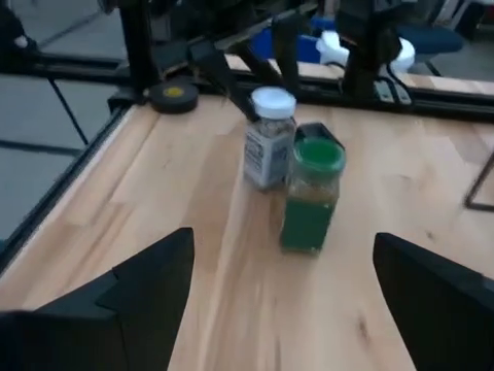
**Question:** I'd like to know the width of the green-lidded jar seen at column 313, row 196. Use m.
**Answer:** 0.044 m

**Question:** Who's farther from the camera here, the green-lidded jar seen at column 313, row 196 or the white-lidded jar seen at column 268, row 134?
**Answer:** The white-lidded jar

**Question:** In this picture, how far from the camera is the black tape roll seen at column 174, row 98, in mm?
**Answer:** 514 mm

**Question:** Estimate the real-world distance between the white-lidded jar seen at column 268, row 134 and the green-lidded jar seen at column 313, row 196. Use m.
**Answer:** 0.101 m

